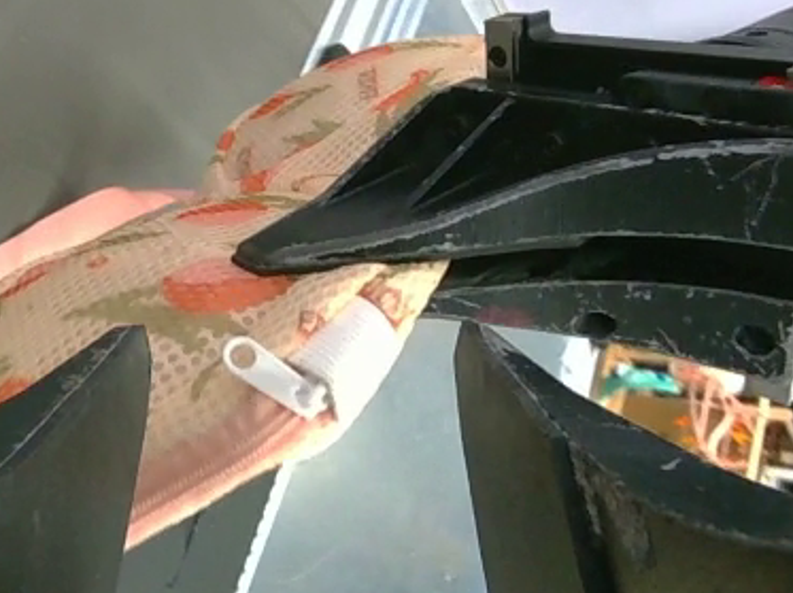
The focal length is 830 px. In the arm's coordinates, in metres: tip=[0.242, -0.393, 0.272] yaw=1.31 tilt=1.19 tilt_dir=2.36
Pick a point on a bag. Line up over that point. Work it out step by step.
Bag: at (271, 364)
Going straight down, the gripper lands at: (41, 334)
Error right in the image ~ 0.007 m
Error up in the image ~ -0.004 m
Image right, in the arm's axes = (cos(yaw), sin(yaw)) = (cos(1.31), sin(1.31)) = (0.258, 0.966)
Image up, in the arm's axes = (-sin(yaw), cos(yaw)) = (-0.966, 0.258)
Move = error right * image right + error up * image up = 0.007 * (0.258, 0.966) + (-0.004) * (-0.966, 0.258) = (0.006, 0.006) m
Goal = tip + move = (0.242, -0.393) + (0.006, 0.006) = (0.248, -0.387) m
Length of the move = sqrt(0.006**2 + 0.006**2) = 0.008 m
Lined up to begin with (within 0.02 m)? 0.008 < 0.02, so yes
